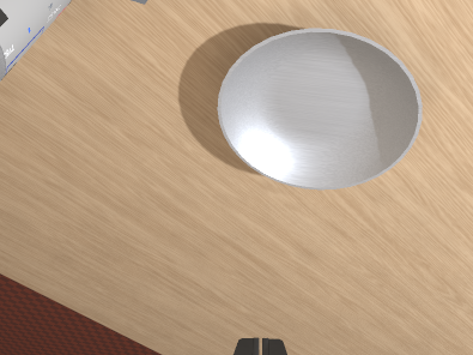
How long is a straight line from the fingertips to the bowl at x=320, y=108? roughly 32.4 cm
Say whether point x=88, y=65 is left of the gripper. yes
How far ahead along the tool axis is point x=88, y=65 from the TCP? roughly 34.2 cm
